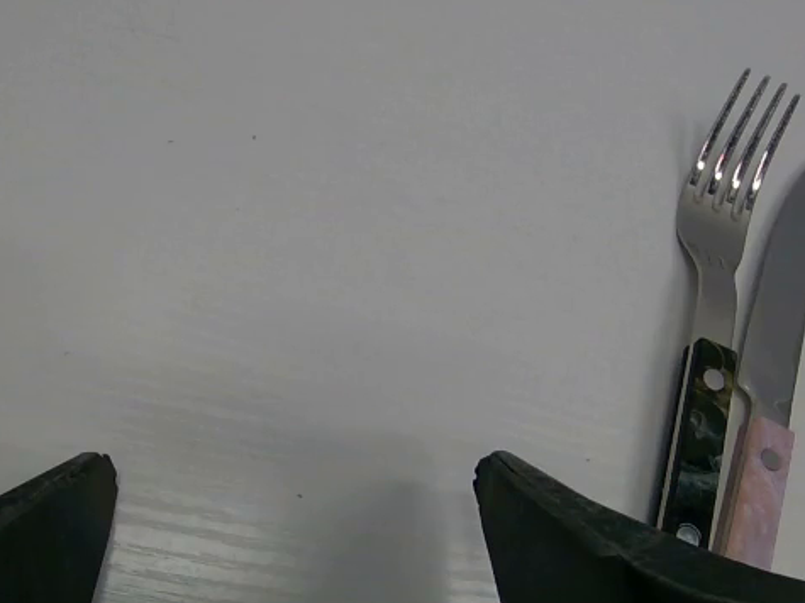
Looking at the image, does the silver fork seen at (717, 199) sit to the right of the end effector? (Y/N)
Y

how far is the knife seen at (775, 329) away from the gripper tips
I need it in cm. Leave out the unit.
15.7

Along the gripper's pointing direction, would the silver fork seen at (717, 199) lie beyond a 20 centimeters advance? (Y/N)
N

